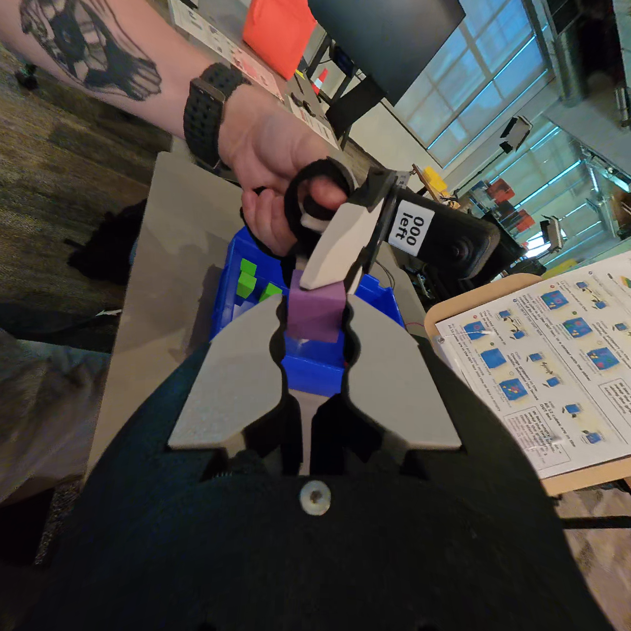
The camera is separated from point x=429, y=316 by 540 mm.
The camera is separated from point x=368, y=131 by 4868 mm.
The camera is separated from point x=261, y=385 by 78 mm.
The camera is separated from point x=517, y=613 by 38 mm.
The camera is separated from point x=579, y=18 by 3490 mm.
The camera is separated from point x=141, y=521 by 47 mm.
